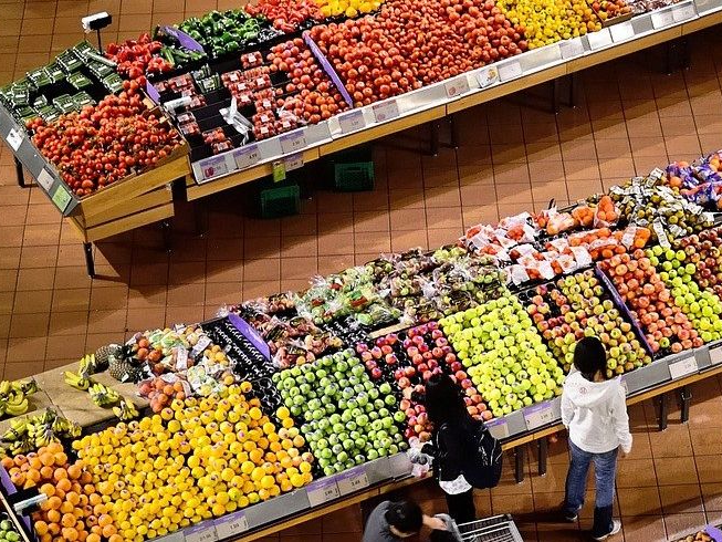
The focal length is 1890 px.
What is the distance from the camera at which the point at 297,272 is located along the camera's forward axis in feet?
34.5

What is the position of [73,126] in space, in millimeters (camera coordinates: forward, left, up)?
(10270, 1543, 777)

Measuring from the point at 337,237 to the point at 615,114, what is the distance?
208cm

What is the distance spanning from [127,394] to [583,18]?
3931 millimetres

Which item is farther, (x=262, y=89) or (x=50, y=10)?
(x=50, y=10)

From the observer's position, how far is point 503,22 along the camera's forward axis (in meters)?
10.9

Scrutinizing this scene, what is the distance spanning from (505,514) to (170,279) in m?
3.20

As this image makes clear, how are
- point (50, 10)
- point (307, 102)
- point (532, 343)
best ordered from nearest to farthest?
point (532, 343)
point (307, 102)
point (50, 10)

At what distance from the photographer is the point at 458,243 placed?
31.5 feet

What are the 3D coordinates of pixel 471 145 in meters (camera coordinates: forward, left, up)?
(11.46, -0.67, 0.76)

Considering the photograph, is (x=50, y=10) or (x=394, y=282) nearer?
(x=394, y=282)

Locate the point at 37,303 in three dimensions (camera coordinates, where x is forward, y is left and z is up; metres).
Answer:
(10.39, 1.76, -0.18)

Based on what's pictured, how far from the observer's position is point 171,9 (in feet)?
43.1

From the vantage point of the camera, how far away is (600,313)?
8.88m

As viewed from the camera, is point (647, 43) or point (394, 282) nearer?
point (394, 282)

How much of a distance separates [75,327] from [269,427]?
86.7 inches

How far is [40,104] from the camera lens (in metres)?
10.6

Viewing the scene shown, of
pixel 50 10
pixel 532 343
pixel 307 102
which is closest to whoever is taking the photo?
pixel 532 343

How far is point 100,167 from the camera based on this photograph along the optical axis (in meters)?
10.0

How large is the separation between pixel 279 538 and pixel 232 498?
71 cm

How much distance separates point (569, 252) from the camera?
30.1ft

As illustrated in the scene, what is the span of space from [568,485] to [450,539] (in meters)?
1.18

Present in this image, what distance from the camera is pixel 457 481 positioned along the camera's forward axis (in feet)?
25.8
